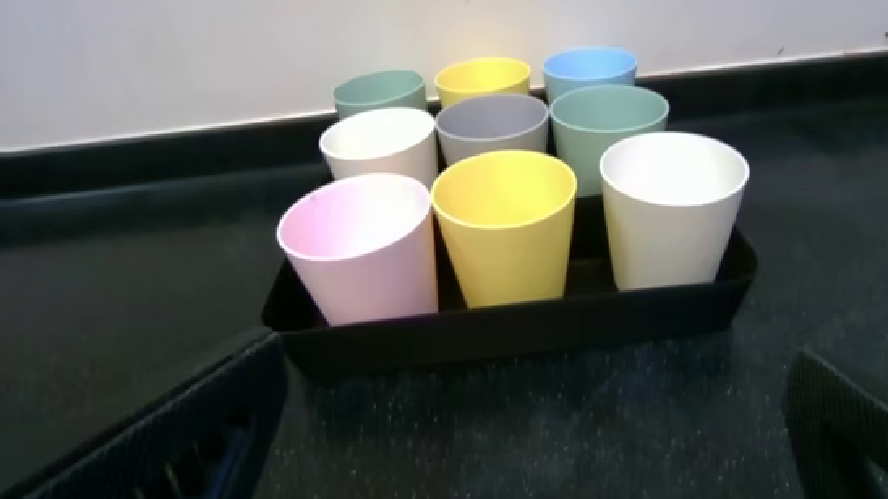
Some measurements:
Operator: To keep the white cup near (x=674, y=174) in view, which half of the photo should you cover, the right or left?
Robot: left
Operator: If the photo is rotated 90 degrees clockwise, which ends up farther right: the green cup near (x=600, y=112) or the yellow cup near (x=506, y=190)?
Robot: the green cup
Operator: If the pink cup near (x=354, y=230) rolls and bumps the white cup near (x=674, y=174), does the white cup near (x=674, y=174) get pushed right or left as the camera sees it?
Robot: right
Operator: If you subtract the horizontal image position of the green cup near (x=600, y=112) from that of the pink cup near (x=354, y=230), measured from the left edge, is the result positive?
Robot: no
